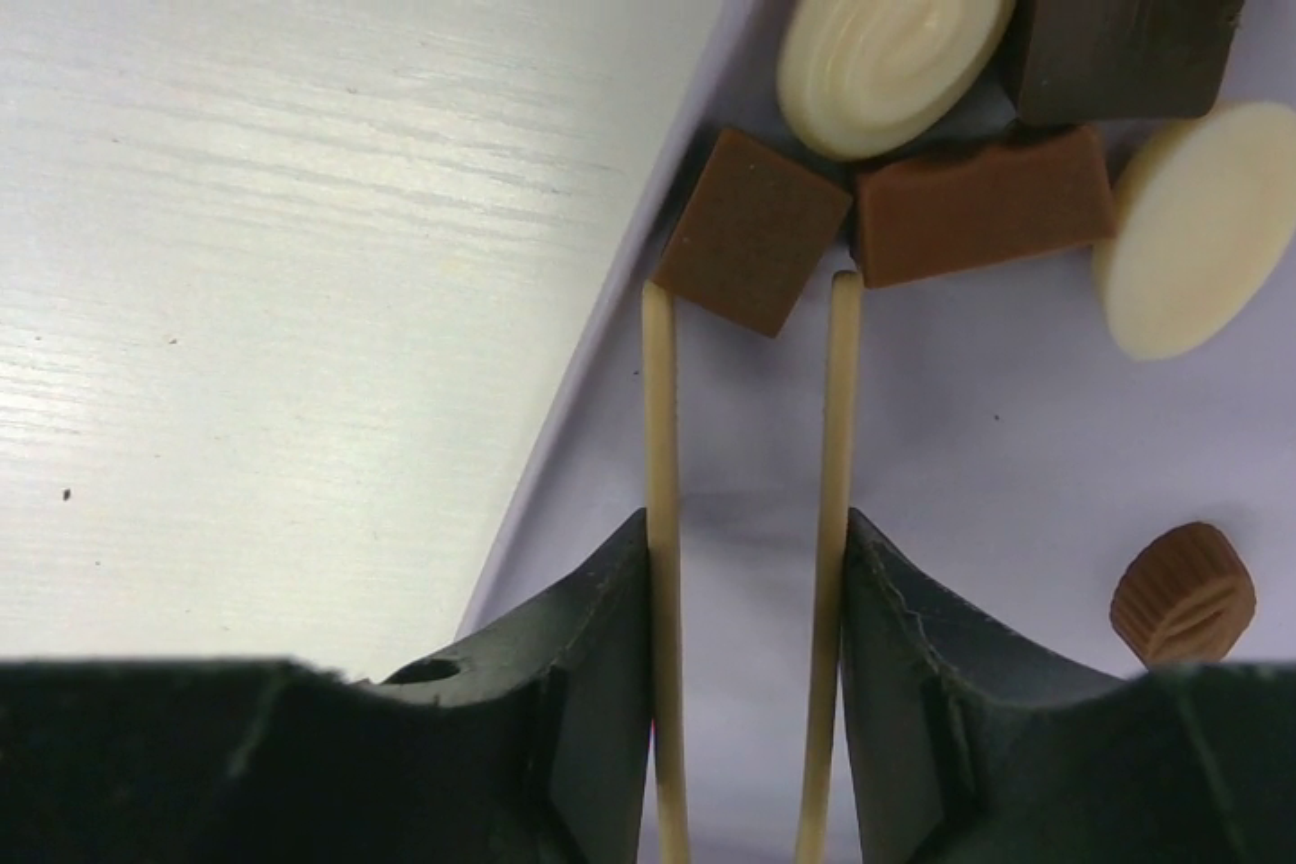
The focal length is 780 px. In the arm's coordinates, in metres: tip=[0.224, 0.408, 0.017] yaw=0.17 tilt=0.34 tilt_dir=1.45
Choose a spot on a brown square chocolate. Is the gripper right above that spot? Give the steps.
Brown square chocolate: at (756, 229)
Where the gripper would land: (744, 501)
Error right in the image ~ 0.001 m
Error up in the image ~ 0.059 m
Image right, in the arm's axes = (cos(yaw), sin(yaw)) = (cos(0.17), sin(0.17)) = (0.986, 0.169)
Image up, in the arm's axes = (-sin(yaw), cos(yaw)) = (-0.169, 0.986)
Move = error right * image right + error up * image up = 0.001 * (0.986, 0.169) + 0.059 * (-0.169, 0.986) = (-0.009, 0.058) m
New position = tip + move = (0.224, 0.408) + (-0.009, 0.058) = (0.215, 0.466) m
Distance to move = sqrt((-0.009)**2 + 0.058**2) = 0.059 m
Lined up (within 0.02 m)? 0.059 >= 0.02, so no
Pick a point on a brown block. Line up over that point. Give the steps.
Brown block: at (996, 202)
Where the gripper would land: (744, 501)
Error right in the image ~ 0.034 m
Error up in the image ~ 0.063 m
Image right, in the arm's axes = (cos(yaw), sin(yaw)) = (cos(0.17), sin(0.17)) = (0.986, 0.169)
Image up, in the arm's axes = (-sin(yaw), cos(yaw)) = (-0.169, 0.986)
Move = error right * image right + error up * image up = 0.034 * (0.986, 0.169) + 0.063 * (-0.169, 0.986) = (0.023, 0.068) m
New position = tip + move = (0.224, 0.408) + (0.023, 0.068) = (0.247, 0.476) m
Distance to move = sqrt(0.023**2 + 0.068**2) = 0.072 m
Lined up before the move (within 0.02 m)? 0.072 >= 0.02, so no
